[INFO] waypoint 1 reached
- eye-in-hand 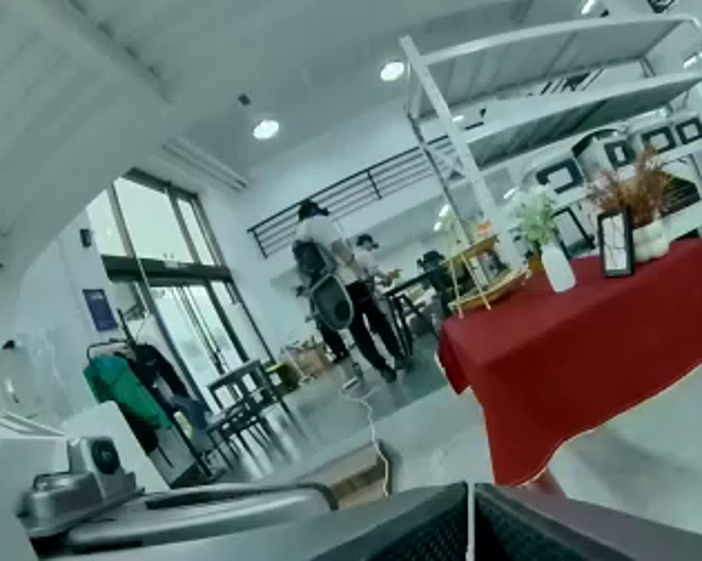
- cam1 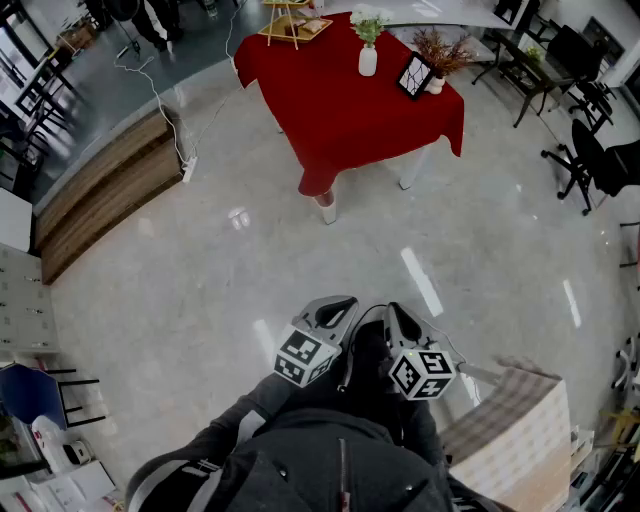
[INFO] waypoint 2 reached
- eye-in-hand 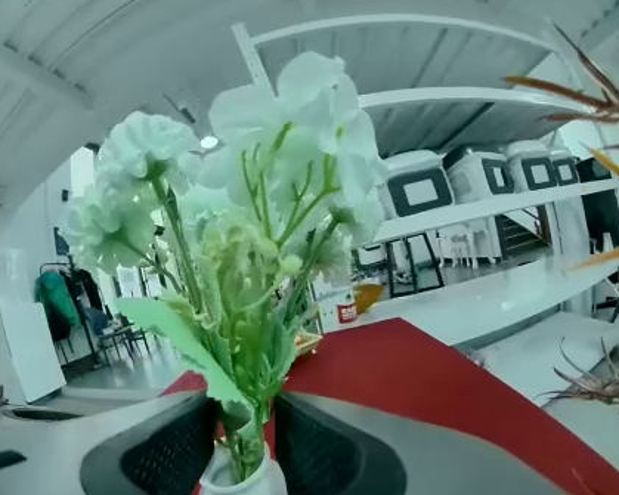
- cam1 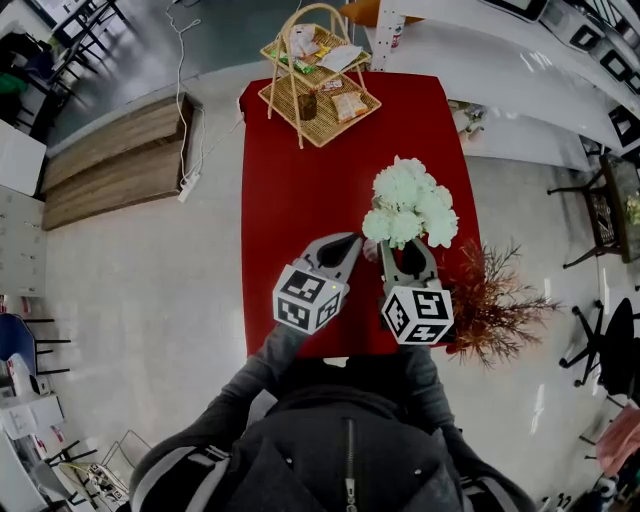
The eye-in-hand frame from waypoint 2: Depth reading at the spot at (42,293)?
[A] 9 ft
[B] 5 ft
B

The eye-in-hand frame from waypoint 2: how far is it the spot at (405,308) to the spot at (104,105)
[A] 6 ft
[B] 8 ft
B

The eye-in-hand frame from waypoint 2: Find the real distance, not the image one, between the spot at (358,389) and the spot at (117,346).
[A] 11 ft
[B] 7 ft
A

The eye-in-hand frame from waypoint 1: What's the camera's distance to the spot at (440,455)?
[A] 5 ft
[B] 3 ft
A

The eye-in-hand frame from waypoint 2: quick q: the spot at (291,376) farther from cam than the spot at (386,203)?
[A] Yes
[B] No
B

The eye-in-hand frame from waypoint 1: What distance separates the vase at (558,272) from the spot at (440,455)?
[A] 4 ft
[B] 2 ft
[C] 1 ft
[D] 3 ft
A

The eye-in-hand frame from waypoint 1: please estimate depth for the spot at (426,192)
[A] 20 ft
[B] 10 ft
A

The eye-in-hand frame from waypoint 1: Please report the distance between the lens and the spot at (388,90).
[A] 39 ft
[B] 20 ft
B

